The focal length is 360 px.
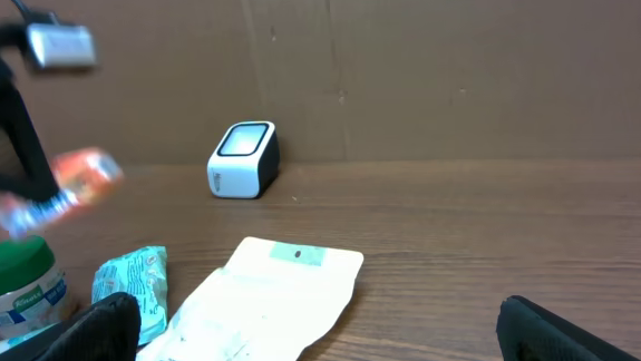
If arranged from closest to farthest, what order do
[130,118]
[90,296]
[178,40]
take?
[90,296]
[178,40]
[130,118]

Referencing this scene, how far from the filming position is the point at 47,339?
6.8cm

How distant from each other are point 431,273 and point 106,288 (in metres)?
0.331

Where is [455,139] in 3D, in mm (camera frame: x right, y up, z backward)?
(218, 65, -579)

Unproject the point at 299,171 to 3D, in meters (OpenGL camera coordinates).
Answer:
(-0.037, 0.017, -0.643)

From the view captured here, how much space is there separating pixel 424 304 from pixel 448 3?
1.324 feet

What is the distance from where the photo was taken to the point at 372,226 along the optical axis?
0.454 m

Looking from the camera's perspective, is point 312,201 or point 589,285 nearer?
point 589,285

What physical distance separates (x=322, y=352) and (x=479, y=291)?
0.155 m

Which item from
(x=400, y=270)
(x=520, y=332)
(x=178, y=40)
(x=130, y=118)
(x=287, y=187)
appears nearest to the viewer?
(x=520, y=332)

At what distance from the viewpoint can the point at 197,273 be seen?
1.369 feet

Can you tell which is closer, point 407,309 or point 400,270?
point 407,309

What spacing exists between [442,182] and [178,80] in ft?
1.661

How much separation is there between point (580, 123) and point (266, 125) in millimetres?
475

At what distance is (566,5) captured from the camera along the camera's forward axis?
458mm

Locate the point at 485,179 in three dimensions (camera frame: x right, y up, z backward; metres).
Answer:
(0.239, 0.001, -0.518)

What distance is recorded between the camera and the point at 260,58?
2.008 ft

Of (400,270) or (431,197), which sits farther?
(431,197)

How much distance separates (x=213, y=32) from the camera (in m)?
0.615

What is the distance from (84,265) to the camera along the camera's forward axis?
1.531 ft

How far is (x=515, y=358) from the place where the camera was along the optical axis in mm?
86

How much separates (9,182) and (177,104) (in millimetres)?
493

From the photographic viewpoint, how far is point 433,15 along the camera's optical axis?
0.507 metres
